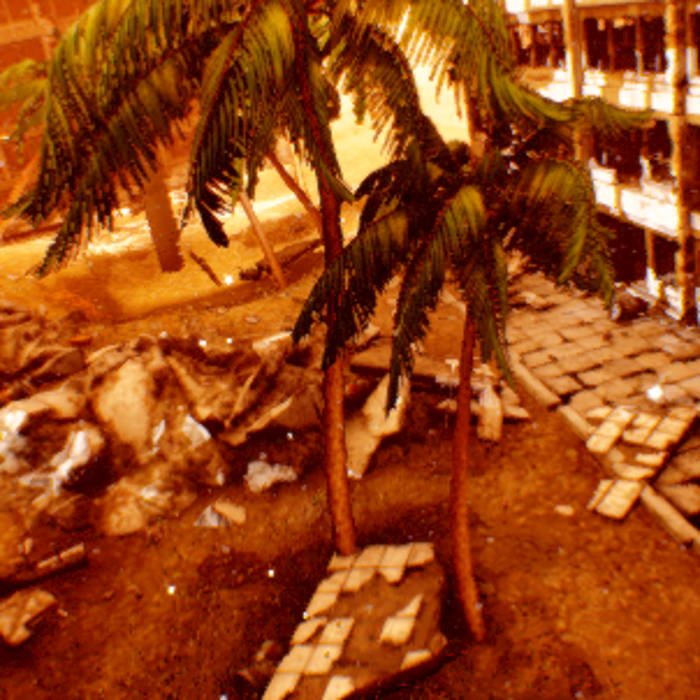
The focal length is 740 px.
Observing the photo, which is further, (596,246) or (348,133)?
(348,133)

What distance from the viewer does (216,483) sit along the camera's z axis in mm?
17503

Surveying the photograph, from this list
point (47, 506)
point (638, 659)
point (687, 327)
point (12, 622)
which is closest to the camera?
point (638, 659)

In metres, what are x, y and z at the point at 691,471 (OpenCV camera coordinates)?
(6.81, 2.33, 15.52)

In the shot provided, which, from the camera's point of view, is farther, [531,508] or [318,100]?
[531,508]

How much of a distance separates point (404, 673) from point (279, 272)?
765 inches

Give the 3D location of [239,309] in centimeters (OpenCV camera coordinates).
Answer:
(-387, -152, 2562)

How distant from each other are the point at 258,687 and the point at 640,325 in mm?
14599

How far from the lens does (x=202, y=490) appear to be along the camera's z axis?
17.4m

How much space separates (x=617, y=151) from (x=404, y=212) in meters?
20.5

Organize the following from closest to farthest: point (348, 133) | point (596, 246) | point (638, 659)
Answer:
point (596, 246), point (638, 659), point (348, 133)

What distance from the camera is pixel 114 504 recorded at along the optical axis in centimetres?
1719

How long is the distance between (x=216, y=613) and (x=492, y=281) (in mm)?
8705

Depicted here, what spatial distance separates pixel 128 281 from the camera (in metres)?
38.8

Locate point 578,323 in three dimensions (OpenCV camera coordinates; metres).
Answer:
(6.72, -0.91, 22.33)

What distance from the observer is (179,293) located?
1429 inches

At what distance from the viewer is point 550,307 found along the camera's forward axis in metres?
23.4

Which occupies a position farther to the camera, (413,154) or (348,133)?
(348,133)

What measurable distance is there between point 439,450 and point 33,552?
9.23 meters

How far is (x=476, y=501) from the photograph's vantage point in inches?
618

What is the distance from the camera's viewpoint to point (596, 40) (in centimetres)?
2141

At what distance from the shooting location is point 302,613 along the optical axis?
14101mm

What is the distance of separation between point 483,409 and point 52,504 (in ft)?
33.9
